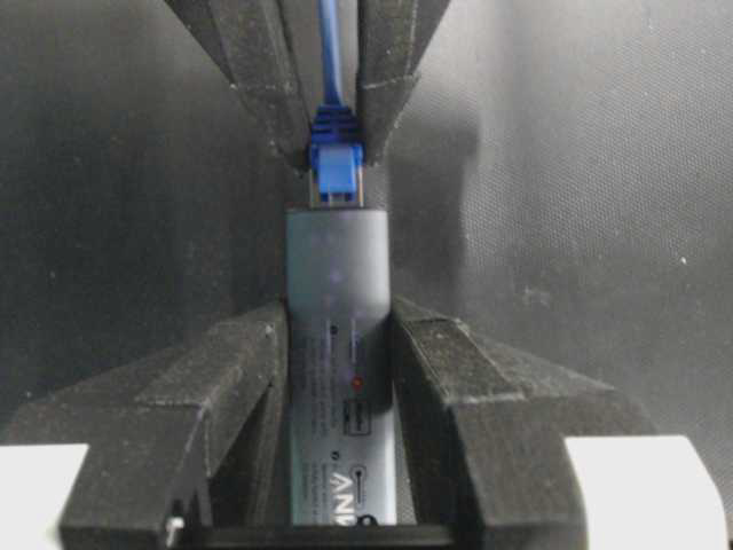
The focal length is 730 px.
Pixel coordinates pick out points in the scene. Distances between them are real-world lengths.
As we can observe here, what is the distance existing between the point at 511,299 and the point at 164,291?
70mm

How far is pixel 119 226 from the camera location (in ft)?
0.48

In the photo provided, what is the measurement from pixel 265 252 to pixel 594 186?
69 millimetres

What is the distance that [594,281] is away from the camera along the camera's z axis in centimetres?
14.8

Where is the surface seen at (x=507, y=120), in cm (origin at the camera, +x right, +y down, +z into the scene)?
(3.2, -3.1, 15.1)

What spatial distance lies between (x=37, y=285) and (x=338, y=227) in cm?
6.2

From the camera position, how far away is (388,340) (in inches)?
5.53

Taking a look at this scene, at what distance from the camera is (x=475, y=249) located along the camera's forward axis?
0.15 meters

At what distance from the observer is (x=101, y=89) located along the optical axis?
0.490ft

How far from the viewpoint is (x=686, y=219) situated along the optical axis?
0.15 metres

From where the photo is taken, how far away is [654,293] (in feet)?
0.48

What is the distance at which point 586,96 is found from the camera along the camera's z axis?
0.497ft

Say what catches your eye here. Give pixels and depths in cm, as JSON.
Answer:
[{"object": "hub", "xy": [340, 332], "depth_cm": 13.7}]

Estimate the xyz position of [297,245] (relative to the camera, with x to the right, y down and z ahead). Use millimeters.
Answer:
(-11, -4, 140)

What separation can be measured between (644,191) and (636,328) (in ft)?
0.09
